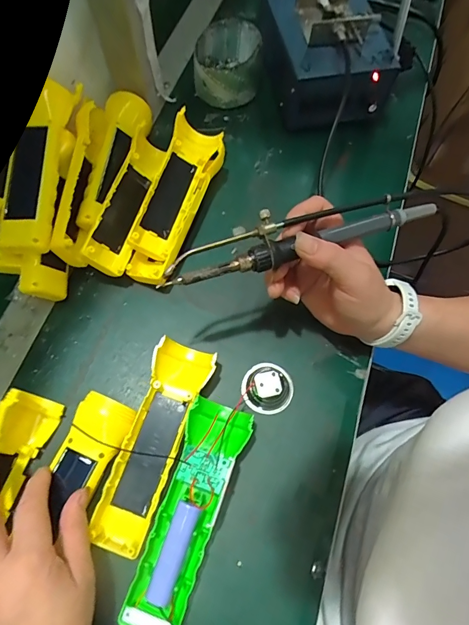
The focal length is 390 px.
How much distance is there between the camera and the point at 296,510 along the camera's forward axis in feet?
1.019

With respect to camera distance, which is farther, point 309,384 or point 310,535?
point 309,384

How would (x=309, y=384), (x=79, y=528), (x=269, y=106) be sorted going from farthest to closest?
(x=269, y=106)
(x=309, y=384)
(x=79, y=528)

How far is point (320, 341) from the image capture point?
0.365 meters

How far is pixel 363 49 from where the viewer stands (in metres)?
0.401

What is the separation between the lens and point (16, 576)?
0.232m

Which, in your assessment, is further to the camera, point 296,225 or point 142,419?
point 142,419

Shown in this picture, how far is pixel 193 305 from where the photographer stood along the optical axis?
0.373 m

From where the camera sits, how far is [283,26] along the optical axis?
42.1cm

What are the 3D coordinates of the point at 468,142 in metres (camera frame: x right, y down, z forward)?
(0.357, -0.260, 0.596)

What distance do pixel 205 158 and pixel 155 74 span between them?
0.119 metres

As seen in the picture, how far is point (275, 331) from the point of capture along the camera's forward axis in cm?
36.6

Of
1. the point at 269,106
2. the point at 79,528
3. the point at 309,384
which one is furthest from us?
the point at 269,106

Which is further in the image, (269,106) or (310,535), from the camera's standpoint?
(269,106)

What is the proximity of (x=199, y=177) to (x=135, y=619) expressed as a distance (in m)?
0.377

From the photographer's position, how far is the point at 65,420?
333mm

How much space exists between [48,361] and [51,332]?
0.029m

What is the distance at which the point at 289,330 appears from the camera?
0.367 m

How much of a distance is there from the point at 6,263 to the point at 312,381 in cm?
29.3

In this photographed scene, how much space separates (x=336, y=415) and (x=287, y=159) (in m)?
0.287

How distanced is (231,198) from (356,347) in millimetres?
205

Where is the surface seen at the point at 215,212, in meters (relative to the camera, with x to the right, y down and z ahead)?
(-0.020, -0.107, 0.417)

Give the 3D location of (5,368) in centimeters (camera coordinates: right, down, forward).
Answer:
(-20.4, 5.0, 34.8)
